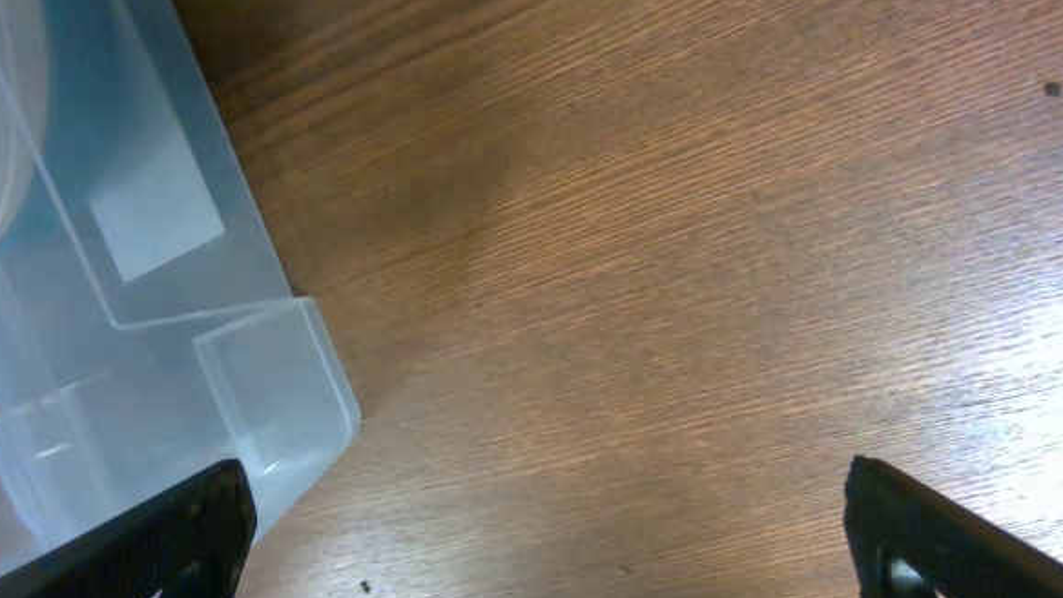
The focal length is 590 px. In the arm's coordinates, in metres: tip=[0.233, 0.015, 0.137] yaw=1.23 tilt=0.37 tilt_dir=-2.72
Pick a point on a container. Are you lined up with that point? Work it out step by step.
Container: pixel (150, 367)
Spot straight below the gripper: (633, 306)
Gap right in the image ≈ -0.245 m
Gap up in the image ≈ -0.047 m
Image right, in the arm's axes = (cos(yaw), sin(yaw)) = (cos(1.23), sin(1.23)) = (0.334, 0.942)
Image up, in the arm's axes = (-sin(yaw), cos(yaw)) = (-0.942, 0.334)
Move = gap right × image right + gap up × image up = -0.245 × (0.334, 0.942) + (-0.047) × (-0.942, 0.334) = (-0.038, -0.246) m
New position = tip + move = (0.233, 0.015) + (-0.038, -0.246) = (0.195, -0.231) m
Distance to move = √((-0.038)² + (-0.246)²) = 0.249 m
Lined up (within 0.02 m)? 0.249 ≥ 0.02, so no
